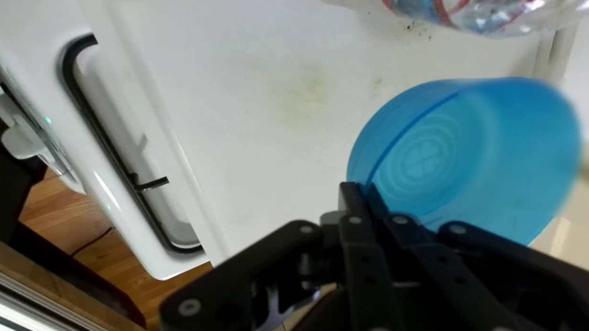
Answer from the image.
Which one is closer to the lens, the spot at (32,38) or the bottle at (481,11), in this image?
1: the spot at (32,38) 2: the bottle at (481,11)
2

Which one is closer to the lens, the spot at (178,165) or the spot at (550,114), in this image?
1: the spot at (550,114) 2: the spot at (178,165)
1

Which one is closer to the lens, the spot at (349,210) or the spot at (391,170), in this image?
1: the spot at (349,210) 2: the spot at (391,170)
1

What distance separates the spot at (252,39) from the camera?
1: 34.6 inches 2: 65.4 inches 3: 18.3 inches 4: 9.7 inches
4

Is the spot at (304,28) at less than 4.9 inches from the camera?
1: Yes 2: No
2

